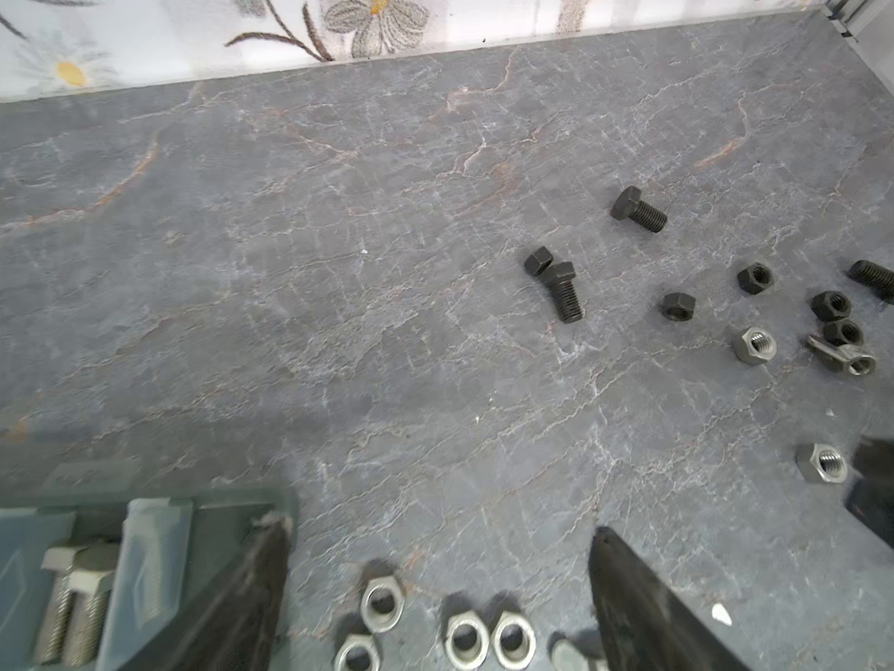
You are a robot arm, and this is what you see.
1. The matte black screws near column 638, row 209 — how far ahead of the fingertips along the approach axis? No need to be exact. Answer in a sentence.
Along the tool axis, the matte black screws near column 638, row 209 sits beyond the tool tip by 0.26 m.
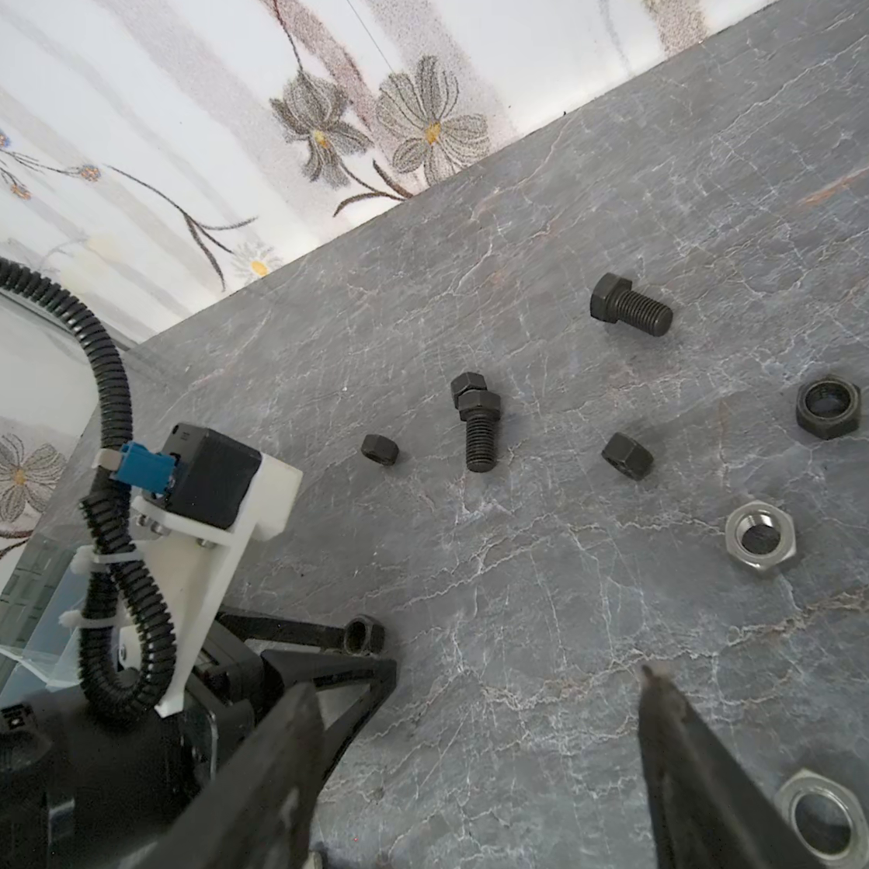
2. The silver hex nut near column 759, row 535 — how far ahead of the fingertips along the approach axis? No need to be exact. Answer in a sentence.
Along the tool axis, the silver hex nut near column 759, row 535 sits beyond the tool tip by 0.10 m.
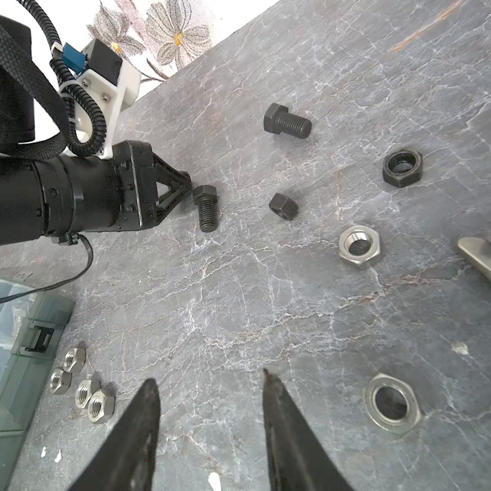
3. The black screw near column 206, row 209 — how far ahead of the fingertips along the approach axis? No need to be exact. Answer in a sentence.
Along the tool axis, the black screw near column 206, row 209 sits beyond the tool tip by 0.19 m.
